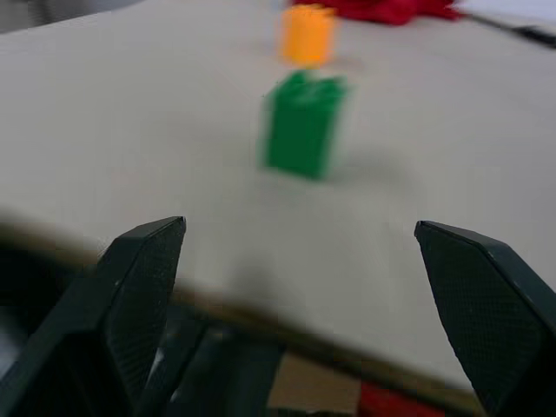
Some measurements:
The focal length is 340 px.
Point (104, 261) is at a depth of 70 millimetres.
Point (232, 295) is at a depth of 119 millimetres.
Point (280, 115) is at a depth of 160 millimetres.
Point (281, 116) is at a depth of 160 millimetres.
Point (330, 90) is at a depth of 160 millimetres.
Point (329, 172) is at a depth of 175 millimetres.
Point (500, 315) appears at a camera distance of 66 millimetres.
The Euclidean distance from point (104, 261) to point (232, 295) measures 56 millimetres.
